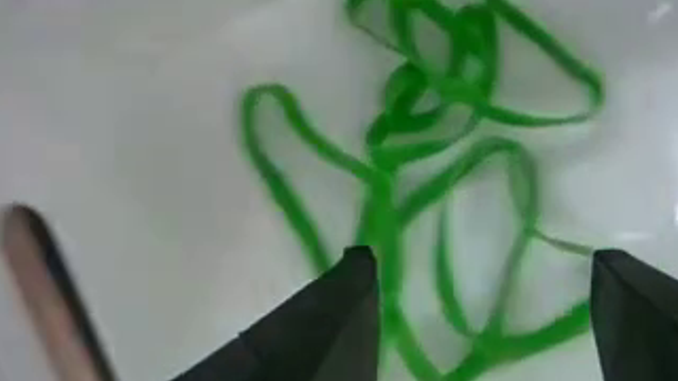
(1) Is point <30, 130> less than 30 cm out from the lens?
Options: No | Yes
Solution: Yes
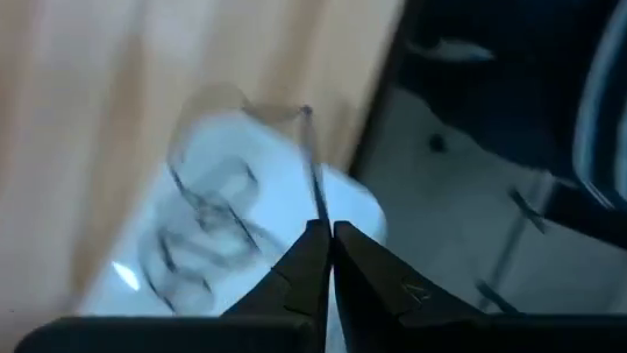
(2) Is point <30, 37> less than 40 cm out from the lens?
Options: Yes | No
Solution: Yes
